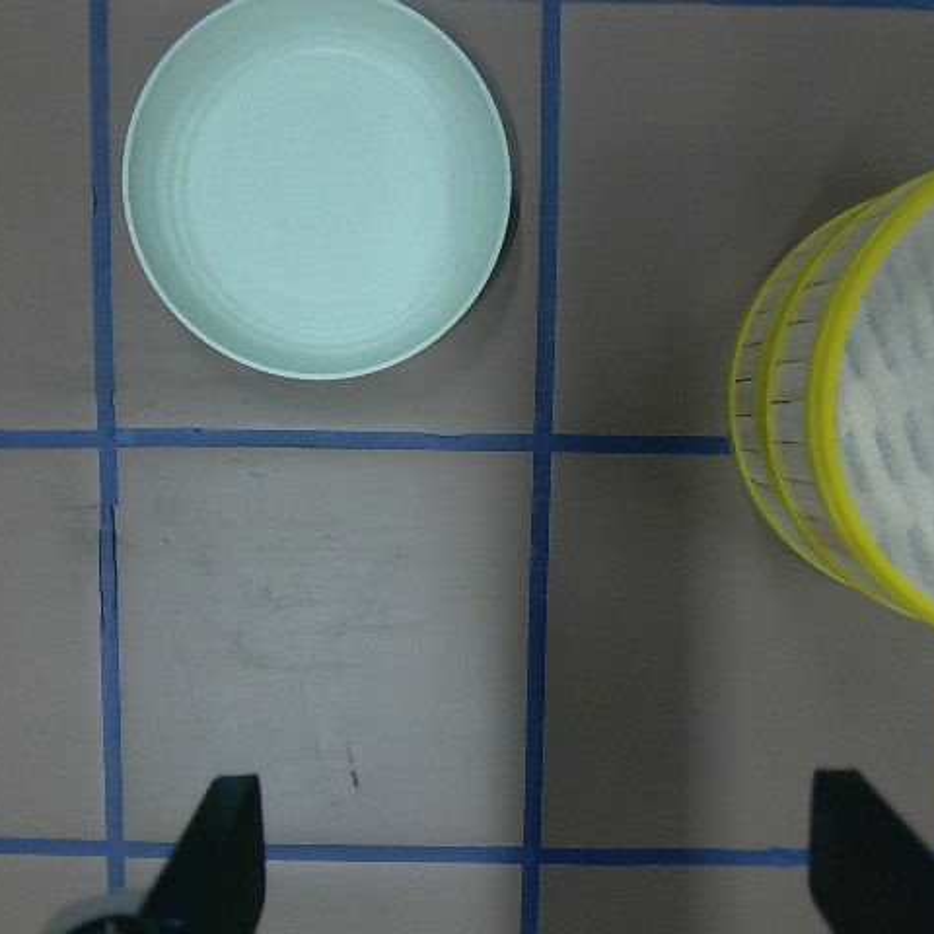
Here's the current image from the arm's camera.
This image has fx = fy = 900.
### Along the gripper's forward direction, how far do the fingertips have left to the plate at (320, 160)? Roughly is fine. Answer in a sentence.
The approach depth from the fingertips to the plate at (320, 160) is about 14 inches.

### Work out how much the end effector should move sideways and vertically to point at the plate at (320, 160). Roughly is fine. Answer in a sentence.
Aligning the claw with the plate at (320, 160) in the end effector's frame takes 3 inches to the left and 7 inches up.

